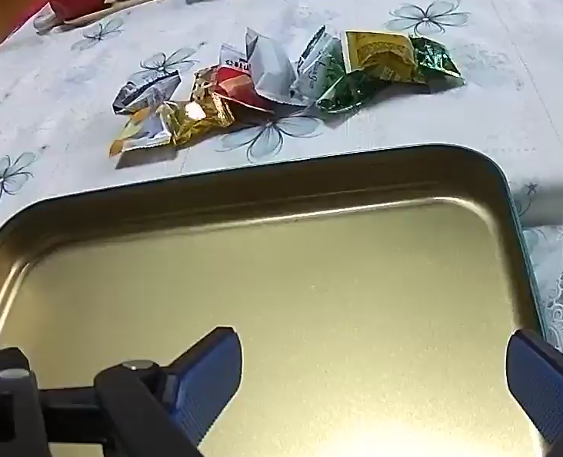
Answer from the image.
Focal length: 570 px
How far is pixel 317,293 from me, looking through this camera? 28.5 centimetres
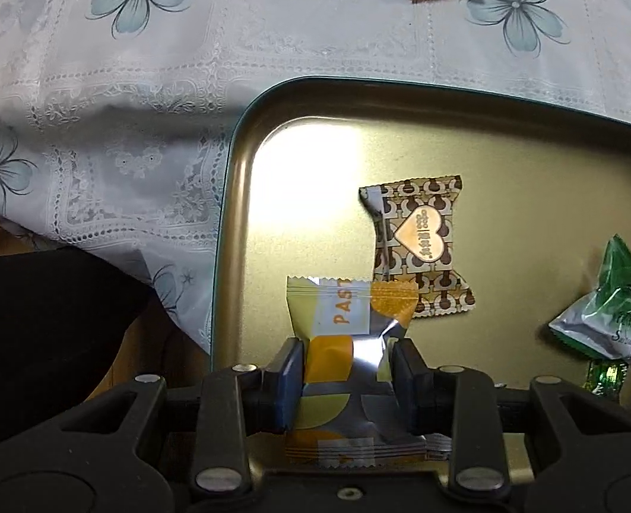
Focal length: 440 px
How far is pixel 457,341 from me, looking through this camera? 22.3 centimetres
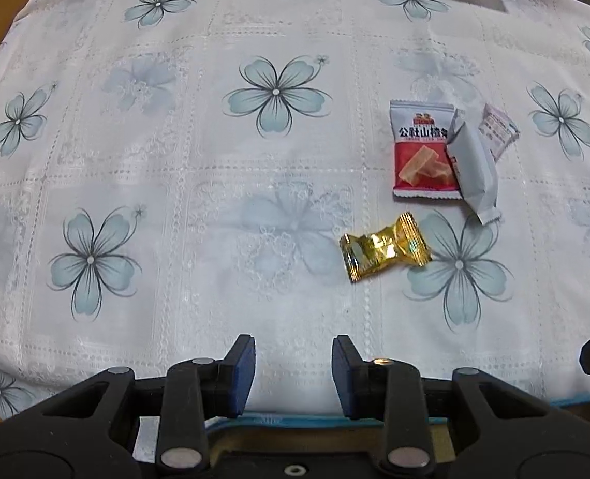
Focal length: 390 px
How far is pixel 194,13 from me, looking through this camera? 31.6 centimetres
